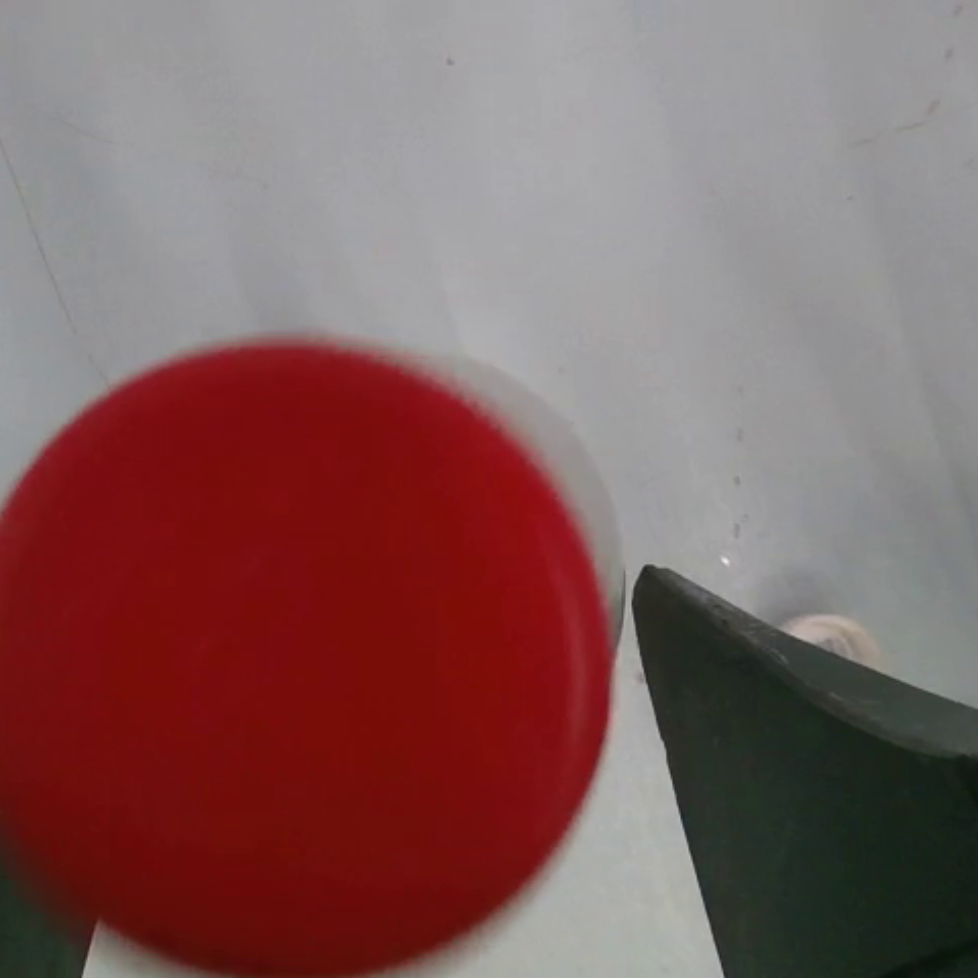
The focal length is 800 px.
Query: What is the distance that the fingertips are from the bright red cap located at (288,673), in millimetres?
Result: about 79 mm
